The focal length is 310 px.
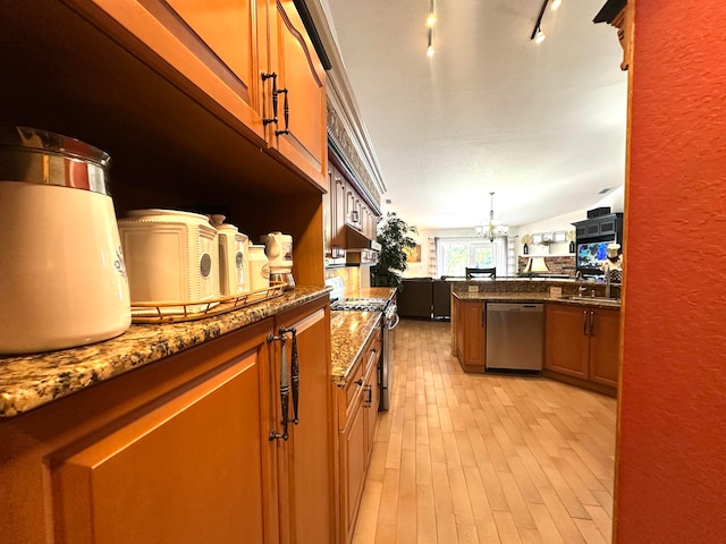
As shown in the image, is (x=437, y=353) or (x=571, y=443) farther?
(x=437, y=353)

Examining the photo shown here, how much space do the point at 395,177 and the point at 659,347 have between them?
4.58m

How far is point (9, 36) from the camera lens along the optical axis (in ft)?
1.31

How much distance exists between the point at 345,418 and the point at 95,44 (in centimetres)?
131

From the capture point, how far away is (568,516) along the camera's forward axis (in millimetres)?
1647

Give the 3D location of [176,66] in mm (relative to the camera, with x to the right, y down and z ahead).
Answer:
(-285, -314, 466)

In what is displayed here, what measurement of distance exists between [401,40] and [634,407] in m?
2.20

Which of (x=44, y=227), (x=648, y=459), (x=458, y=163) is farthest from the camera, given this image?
(x=458, y=163)

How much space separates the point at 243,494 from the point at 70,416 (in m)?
0.43

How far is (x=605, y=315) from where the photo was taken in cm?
302

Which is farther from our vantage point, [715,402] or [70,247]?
[715,402]

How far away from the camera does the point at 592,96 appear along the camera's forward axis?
108 inches

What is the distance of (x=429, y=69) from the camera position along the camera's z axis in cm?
225

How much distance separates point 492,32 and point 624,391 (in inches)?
82.4

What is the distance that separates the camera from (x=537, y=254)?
397 inches

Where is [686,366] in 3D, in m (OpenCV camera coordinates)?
(0.76, 0.22, 0.72)

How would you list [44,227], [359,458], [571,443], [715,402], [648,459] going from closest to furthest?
[44,227] → [715,402] → [648,459] → [359,458] → [571,443]

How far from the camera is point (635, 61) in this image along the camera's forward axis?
83cm

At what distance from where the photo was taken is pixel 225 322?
0.53 metres

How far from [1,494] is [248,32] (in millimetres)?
841

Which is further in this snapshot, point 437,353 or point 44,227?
point 437,353

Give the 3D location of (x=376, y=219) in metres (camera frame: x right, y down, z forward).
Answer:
(0.22, -0.87, 5.04)

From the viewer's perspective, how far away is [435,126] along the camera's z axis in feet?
10.6
